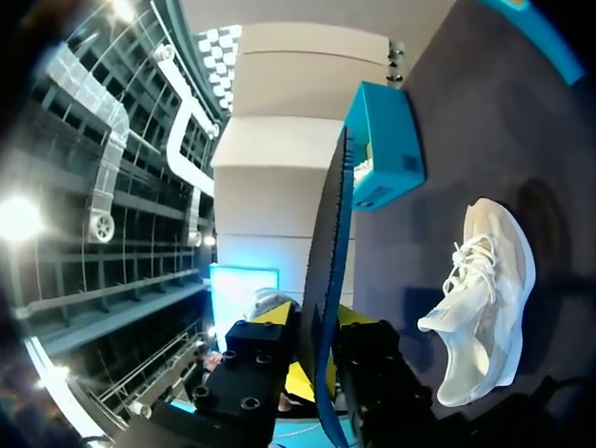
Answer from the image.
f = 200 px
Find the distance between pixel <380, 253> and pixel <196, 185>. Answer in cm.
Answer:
646.2cm
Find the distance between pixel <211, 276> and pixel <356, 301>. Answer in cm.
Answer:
130.1cm
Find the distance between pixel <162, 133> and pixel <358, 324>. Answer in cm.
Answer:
630.9cm
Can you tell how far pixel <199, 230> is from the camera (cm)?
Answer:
661.0cm
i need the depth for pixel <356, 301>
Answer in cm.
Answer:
85.8cm
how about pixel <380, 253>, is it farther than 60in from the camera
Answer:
no
